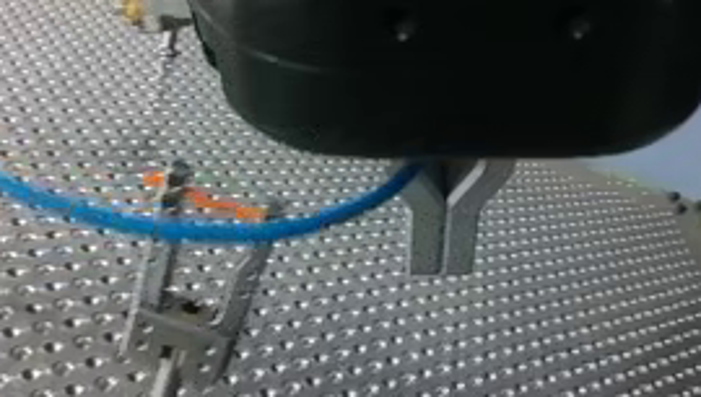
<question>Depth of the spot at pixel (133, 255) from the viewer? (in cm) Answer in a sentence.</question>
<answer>Looking through the camera, the spot at pixel (133, 255) is about 45.5 cm away.</answer>
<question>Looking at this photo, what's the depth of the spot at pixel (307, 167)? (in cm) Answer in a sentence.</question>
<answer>Relative to the camera, the spot at pixel (307, 167) sits at a depth of 62.3 cm.</answer>
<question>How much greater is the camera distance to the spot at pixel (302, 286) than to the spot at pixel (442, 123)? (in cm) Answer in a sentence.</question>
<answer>The spot at pixel (302, 286) is farther from the camera than the spot at pixel (442, 123) by 39.5 cm.</answer>
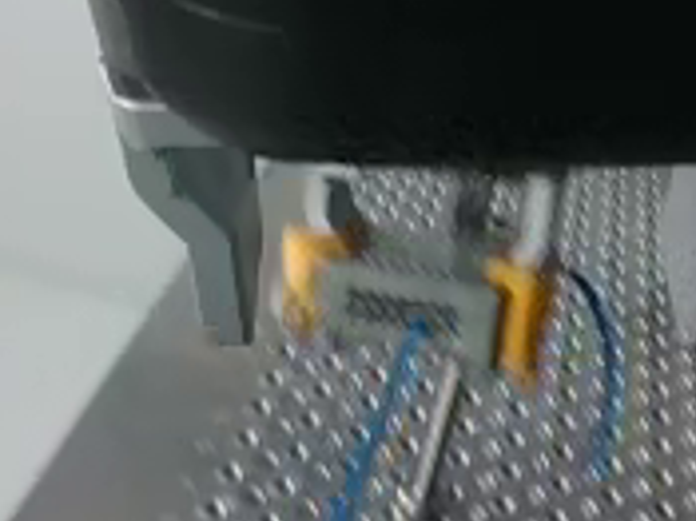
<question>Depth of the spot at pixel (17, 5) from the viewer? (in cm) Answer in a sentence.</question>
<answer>Looking through the camera, the spot at pixel (17, 5) is about 150.7 cm away.</answer>
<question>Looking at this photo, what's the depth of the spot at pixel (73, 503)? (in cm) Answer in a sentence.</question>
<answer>Relative to the camera, the spot at pixel (73, 503) sits at a depth of 41.9 cm.</answer>
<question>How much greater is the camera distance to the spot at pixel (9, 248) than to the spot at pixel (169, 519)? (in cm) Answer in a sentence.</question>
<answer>The spot at pixel (9, 248) is farther from the camera than the spot at pixel (169, 519) by 128.3 cm.</answer>
